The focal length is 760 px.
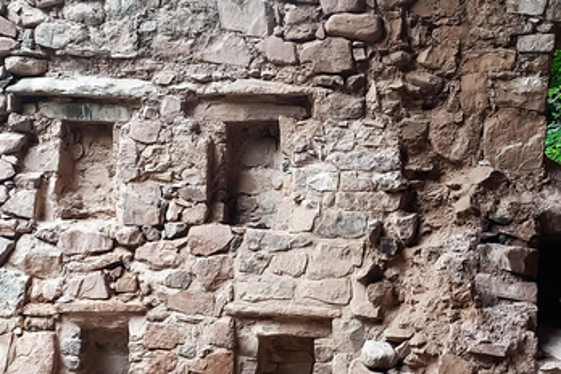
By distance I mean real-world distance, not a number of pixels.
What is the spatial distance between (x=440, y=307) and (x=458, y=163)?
762 mm

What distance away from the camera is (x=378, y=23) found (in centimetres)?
411

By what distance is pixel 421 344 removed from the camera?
3.89 meters

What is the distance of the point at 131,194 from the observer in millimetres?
4082

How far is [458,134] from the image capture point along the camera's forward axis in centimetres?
412

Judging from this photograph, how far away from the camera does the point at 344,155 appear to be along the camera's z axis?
4.08 meters

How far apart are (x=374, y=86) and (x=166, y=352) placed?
5.88 feet

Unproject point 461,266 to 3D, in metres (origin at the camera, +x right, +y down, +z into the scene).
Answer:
(0.89, 0.40, 3.95)

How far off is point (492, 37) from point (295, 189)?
50.3 inches

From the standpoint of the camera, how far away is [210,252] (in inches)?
159

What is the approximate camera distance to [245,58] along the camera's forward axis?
4.13 m

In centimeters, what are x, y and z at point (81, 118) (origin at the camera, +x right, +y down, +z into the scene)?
(-113, -39, 422)

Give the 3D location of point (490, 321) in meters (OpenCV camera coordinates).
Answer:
(1.01, 0.66, 3.86)

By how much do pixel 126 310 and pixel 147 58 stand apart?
4.56 feet

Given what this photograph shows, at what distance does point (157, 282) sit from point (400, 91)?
1.64 m

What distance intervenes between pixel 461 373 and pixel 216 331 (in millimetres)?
1231

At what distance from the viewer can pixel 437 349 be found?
3.88 metres

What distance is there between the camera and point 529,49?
4115mm
